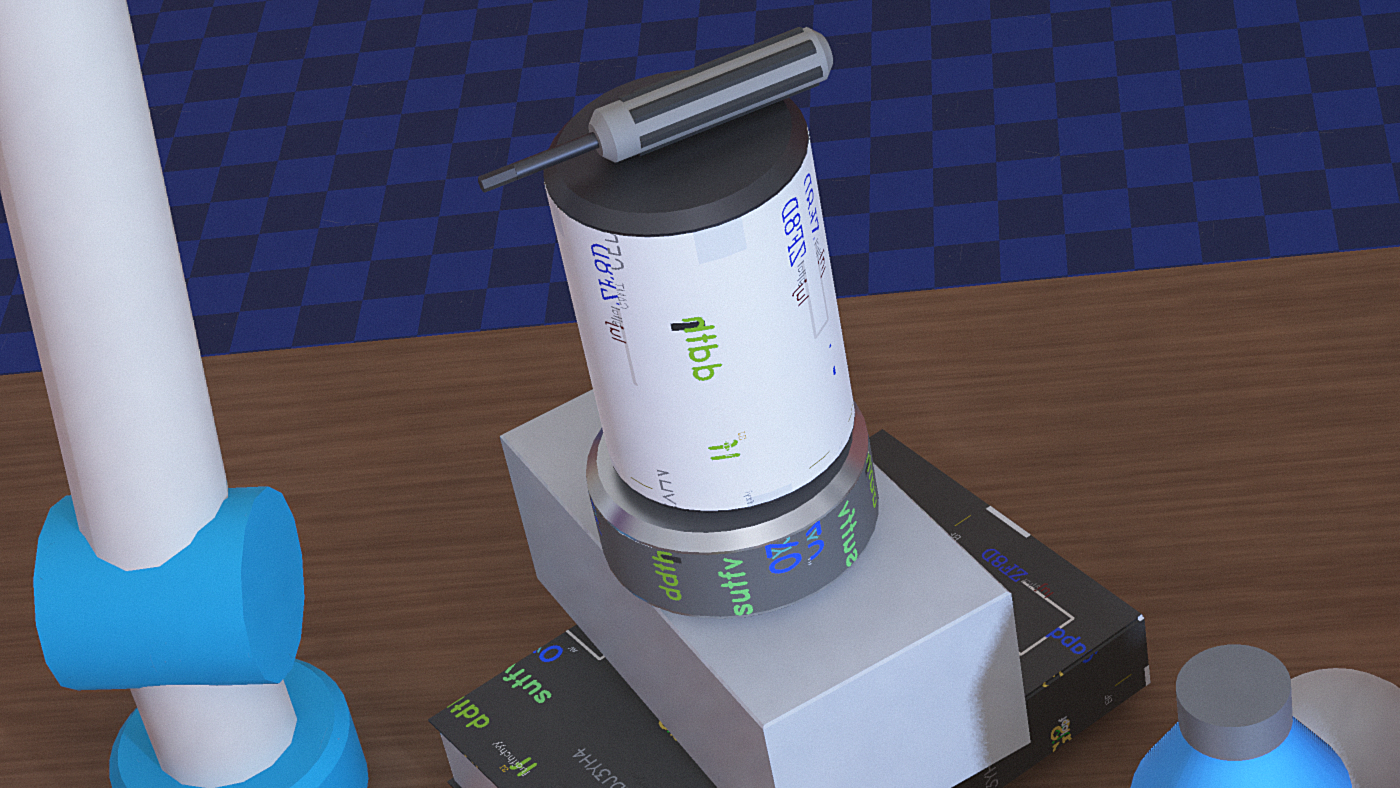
Taking depth into account, the screwdriver at pixel column 690, row 102 and the can at pixel column 707, row 308 are 56 mm apart.
Along the camera's viewing axis, the screwdriver at pixel column 690, row 102 is 841 mm out.
Looking through the camera, the can at pixel column 707, row 308 is about 843 mm away.
Seen from the camera, the point at column 942, row 509 lies at a depth of 1031 mm.
The vector from the point at column 551, row 256 to the point at column 313, row 645 has a length of 1333 mm.
The estimated depth of the point at column 949, row 508 from the camera is 1031 mm.
From the lens, the point at column 253, row 648 is about 942 mm away.
